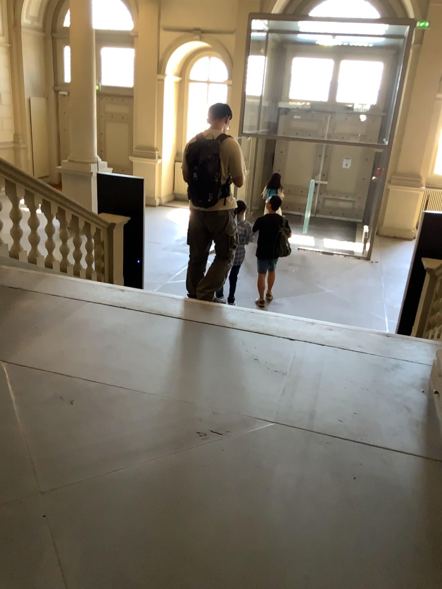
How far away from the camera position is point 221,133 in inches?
151

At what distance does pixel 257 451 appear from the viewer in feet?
7.53

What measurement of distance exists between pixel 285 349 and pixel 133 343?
102 centimetres

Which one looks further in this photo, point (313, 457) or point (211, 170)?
point (211, 170)

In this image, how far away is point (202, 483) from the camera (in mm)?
2068

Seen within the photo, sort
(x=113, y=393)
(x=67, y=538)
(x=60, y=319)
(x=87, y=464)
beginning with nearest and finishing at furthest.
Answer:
(x=67, y=538), (x=87, y=464), (x=113, y=393), (x=60, y=319)

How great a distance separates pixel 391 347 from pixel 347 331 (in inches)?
12.9

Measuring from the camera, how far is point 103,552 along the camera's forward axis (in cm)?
172

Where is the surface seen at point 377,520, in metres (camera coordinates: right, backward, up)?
(0.63, -1.95, -0.93)

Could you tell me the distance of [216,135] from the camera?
3.81 m

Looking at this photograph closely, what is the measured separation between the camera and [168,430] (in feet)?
7.87

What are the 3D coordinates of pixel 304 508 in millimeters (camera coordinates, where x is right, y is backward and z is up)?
(339, -1978, -893)

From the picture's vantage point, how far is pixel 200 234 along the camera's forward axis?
4164mm

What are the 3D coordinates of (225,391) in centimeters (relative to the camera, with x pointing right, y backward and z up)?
(3, -278, -59)

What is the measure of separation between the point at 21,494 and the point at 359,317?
356 centimetres

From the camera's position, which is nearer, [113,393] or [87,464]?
[87,464]

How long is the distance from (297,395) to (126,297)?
5.61ft

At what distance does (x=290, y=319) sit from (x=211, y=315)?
23.5 inches

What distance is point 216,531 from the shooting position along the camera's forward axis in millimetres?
1840

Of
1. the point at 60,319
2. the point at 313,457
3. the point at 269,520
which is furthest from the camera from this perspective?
the point at 60,319

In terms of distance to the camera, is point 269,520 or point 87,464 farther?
point 87,464

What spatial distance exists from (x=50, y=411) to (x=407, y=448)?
1.77 meters

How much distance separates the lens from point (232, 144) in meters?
3.92
